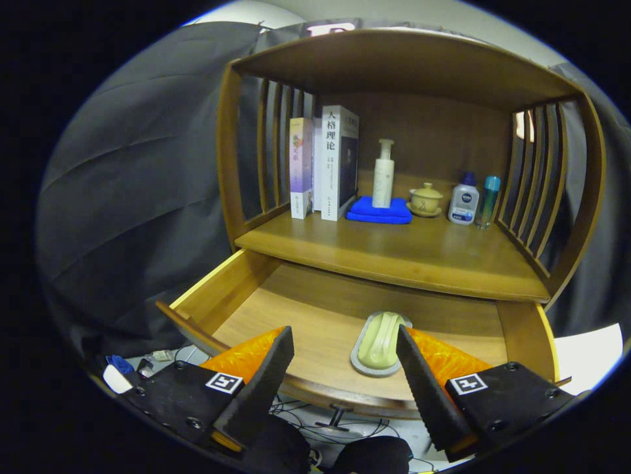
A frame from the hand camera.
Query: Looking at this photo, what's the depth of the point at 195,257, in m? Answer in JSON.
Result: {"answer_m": 0.884}
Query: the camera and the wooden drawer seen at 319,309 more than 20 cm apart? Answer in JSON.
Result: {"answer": true}
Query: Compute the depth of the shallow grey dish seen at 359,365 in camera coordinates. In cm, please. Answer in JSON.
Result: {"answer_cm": 23.1}
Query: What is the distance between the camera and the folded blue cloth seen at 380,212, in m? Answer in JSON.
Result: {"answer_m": 0.417}
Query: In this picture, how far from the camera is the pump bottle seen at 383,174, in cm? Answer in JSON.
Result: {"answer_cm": 43.3}
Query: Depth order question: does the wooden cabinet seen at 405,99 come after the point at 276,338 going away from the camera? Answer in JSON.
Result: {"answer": true}
